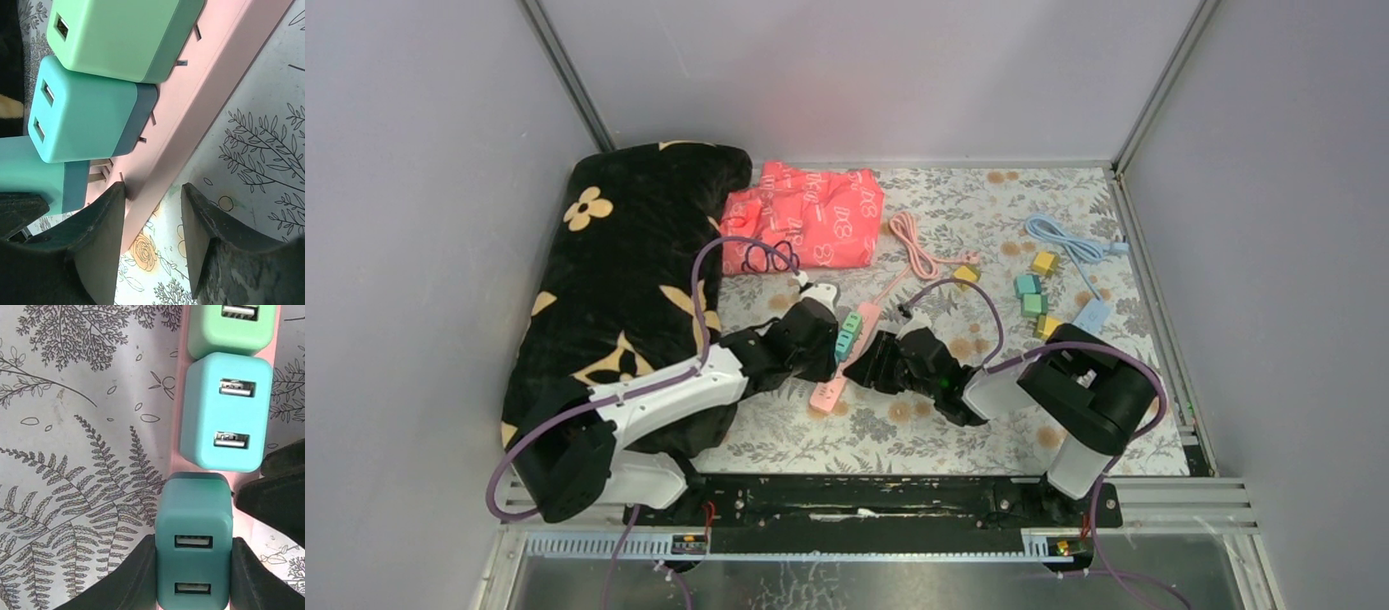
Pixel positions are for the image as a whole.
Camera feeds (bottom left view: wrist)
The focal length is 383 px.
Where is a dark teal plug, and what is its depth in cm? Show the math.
Position in the image: (194, 515)
Opposite edges: (155, 543), (231, 543)
Size in the image = 231 - 155 = 76 px
Real size ≈ 2.5 cm
Distance from the camera = focal length * real size / size in the image = 383 * 2.5 / 76 = 12.6 cm
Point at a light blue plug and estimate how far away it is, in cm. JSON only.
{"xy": [227, 412], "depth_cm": 13.1}
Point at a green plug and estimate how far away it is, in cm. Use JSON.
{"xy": [233, 314], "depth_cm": 12.6}
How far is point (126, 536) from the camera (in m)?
0.21
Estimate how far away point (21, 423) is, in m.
0.19
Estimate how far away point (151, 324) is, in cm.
19.0
